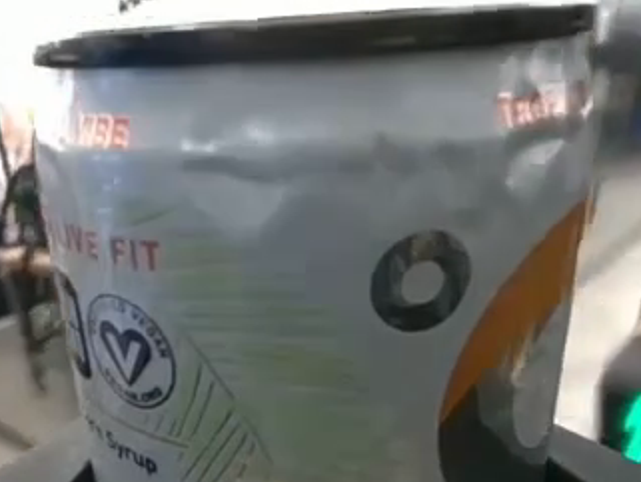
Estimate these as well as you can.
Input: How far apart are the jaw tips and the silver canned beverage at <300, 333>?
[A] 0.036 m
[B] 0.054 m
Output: B
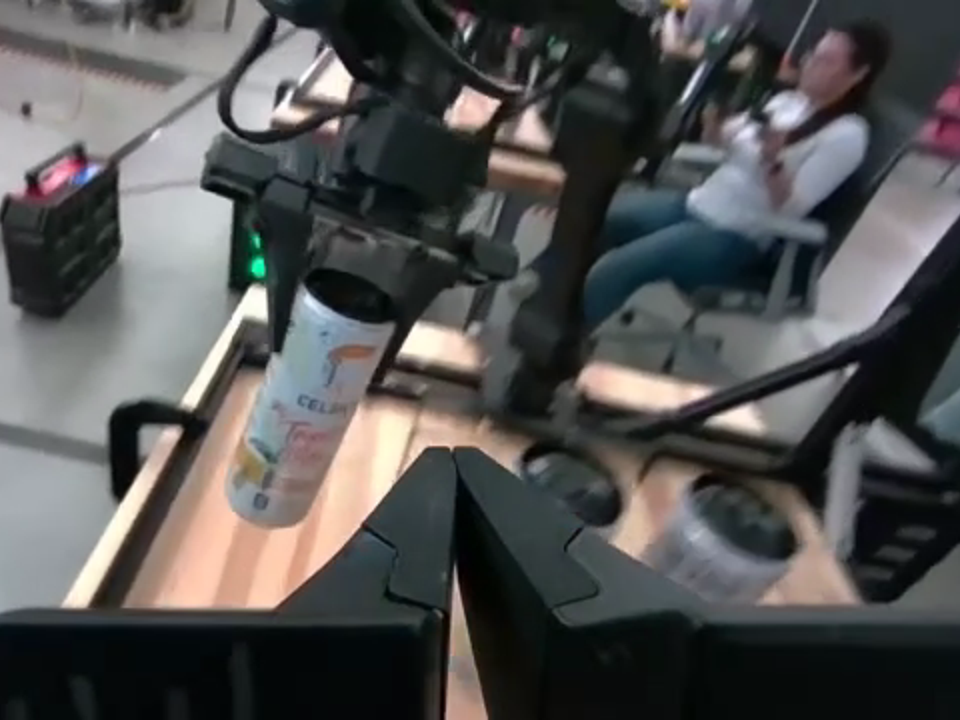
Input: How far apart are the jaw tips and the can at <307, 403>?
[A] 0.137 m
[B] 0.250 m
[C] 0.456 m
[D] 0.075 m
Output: B
